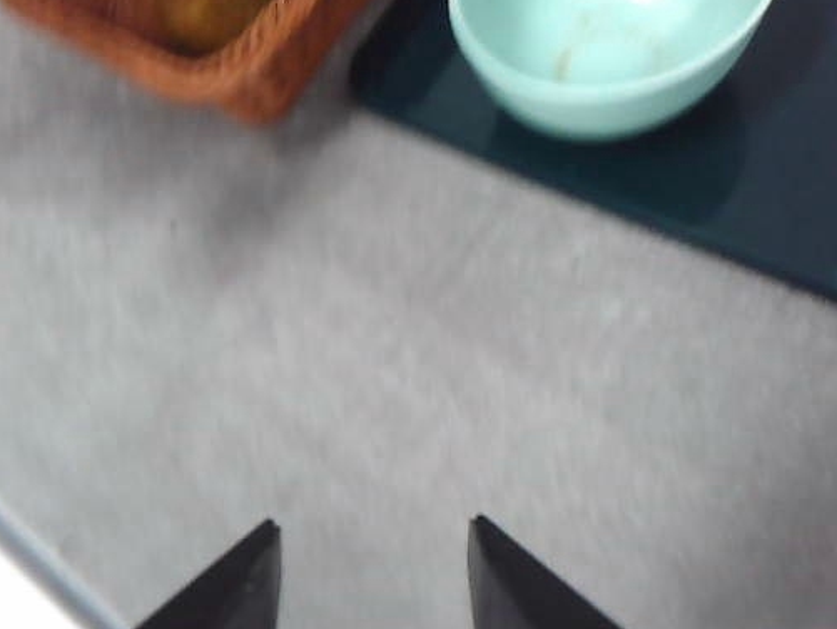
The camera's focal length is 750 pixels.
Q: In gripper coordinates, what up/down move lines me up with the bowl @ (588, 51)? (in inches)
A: 3.1 inches up
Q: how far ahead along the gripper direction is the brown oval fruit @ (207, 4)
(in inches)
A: roughly 12.5 inches
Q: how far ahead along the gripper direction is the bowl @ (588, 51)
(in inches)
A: roughly 10.2 inches
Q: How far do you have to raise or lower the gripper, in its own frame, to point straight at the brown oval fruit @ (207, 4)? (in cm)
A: 10.2 centimeters up
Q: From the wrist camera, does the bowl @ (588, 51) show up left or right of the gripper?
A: right
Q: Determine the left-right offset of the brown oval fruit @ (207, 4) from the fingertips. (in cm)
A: 8.2 centimeters left
